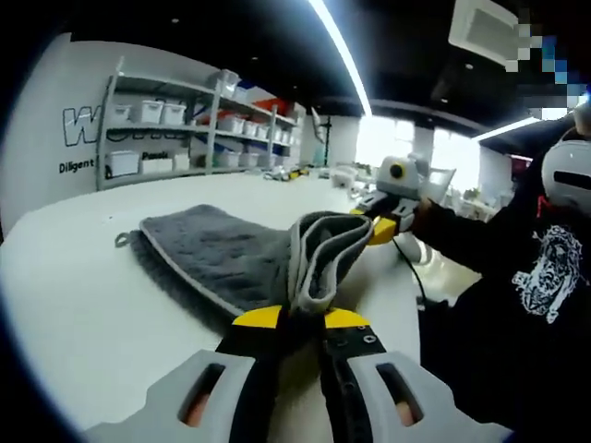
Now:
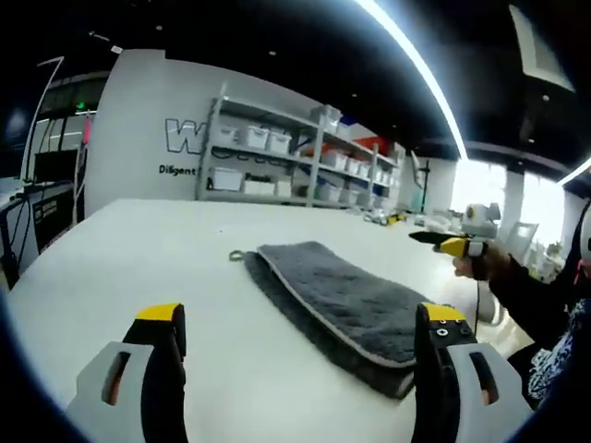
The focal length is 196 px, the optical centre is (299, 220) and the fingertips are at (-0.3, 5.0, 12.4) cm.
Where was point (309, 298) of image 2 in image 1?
[196, 272]
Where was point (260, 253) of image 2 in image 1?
[142, 229]
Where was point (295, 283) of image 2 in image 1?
[178, 257]
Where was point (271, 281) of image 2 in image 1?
[155, 259]
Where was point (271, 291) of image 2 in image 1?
[155, 272]
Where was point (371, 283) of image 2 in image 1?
[271, 239]
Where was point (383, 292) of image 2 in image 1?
[285, 245]
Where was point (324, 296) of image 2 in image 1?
[214, 266]
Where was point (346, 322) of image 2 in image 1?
[246, 296]
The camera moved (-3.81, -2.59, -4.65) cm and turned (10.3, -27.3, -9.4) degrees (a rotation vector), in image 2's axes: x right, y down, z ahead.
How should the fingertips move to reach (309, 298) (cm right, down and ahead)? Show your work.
Same point in image 1: (196, 272)
Lens distortion: too large to triangulate
Depth by eye ≈ 22.8 cm
Right of the camera ≈ 1.3 cm
Down from the camera ≈ 9.6 cm
From the fingertips = (right, down, depth) − fingertips = (1.3, 9.6, 22.8) − (-0.3, 5.0, 12.4) = (1.6, 4.6, 10.4) cm
Would the fingertips close on that exact spot? no
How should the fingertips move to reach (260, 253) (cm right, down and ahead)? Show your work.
Same point in image 1: (142, 229)
Lens distortion: too large to triangulate
Depth by eye ≈ 34.1 cm
Right of the camera = (x − centre x) × depth ÷ focal length = (260 − 299) × 34.1 ÷ 196 = -6.8 cm
Down from the camera = (y − centre y) × depth ÷ focal length = (253 − 220) × 34.1 ÷ 196 = 5.7 cm
From the fingertips = (right, down, depth) − fingertips = (-6.8, 5.7, 34.1) − (-0.3, 5.0, 12.4) = (-6.5, 0.7, 21.7) cm
Would the fingertips close on that exact spot? no
